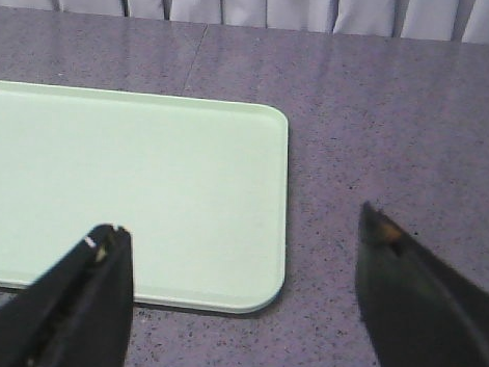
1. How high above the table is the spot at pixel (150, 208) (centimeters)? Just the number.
0.0
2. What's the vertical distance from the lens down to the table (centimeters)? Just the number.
30.6
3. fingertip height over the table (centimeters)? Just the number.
21.6
